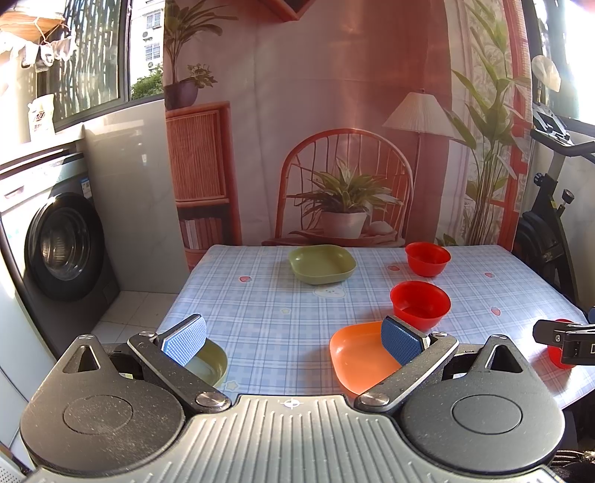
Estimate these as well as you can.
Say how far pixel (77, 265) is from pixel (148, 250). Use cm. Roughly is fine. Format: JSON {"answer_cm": 40}
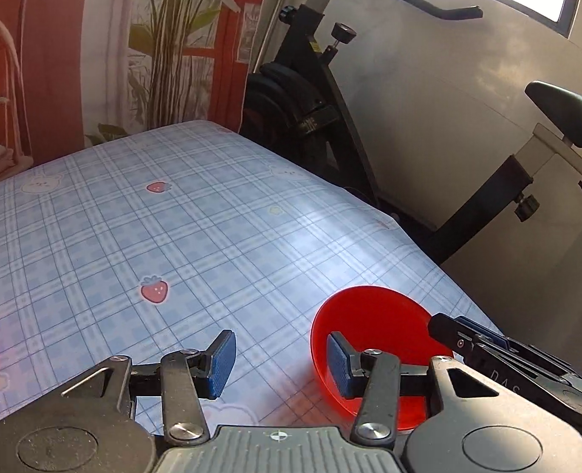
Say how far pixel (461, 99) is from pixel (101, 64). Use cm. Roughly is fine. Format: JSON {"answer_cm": 84}
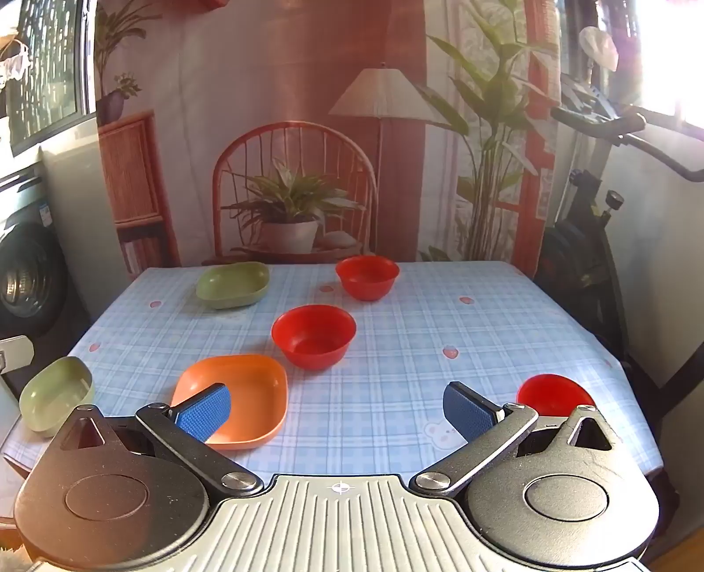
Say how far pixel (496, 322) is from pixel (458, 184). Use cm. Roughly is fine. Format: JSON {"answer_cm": 39}
